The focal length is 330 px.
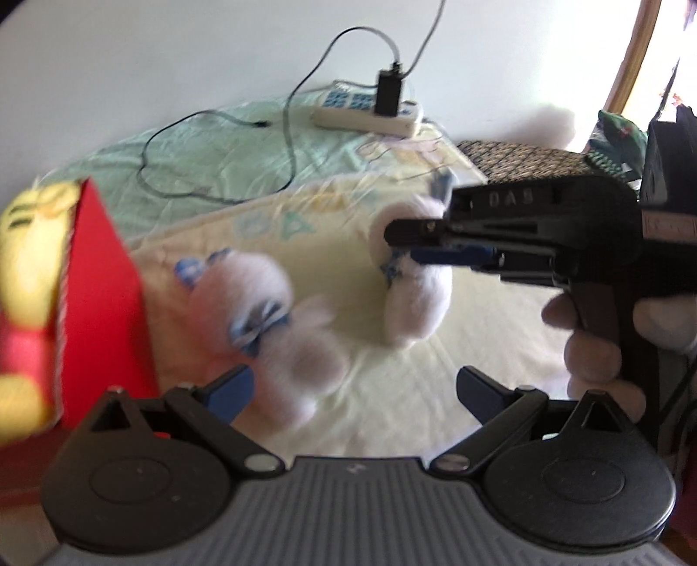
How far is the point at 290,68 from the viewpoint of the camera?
48.6 cm

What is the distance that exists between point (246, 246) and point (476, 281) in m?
0.227

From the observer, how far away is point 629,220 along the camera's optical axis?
3.45 inches

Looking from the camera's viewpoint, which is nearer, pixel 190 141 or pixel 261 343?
pixel 261 343

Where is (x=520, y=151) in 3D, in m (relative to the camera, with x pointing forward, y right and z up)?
(0.750, 0.438, 0.373)

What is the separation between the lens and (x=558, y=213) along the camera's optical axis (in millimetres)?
101

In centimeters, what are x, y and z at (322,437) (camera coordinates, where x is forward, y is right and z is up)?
(20.8, -2.6, -10.3)

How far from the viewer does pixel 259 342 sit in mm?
196

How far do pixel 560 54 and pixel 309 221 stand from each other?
2.956 ft

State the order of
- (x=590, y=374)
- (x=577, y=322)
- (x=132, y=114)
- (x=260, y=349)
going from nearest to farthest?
(x=590, y=374)
(x=577, y=322)
(x=260, y=349)
(x=132, y=114)

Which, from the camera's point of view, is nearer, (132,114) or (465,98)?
(132,114)

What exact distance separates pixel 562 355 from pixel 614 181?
22.4cm

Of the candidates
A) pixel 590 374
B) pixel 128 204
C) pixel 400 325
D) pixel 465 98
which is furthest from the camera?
pixel 465 98

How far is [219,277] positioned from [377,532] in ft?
0.603

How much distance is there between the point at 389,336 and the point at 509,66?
0.788 metres

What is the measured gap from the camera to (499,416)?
77 millimetres

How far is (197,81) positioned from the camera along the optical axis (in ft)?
1.416

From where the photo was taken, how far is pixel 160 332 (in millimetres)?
240

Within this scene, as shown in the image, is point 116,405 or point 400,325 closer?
point 116,405

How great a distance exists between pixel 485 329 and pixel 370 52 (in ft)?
1.827

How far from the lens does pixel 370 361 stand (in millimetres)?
246

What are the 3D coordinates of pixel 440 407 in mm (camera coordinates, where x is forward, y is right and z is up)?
(228, 60, -89)

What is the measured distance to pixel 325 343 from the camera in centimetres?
21.1
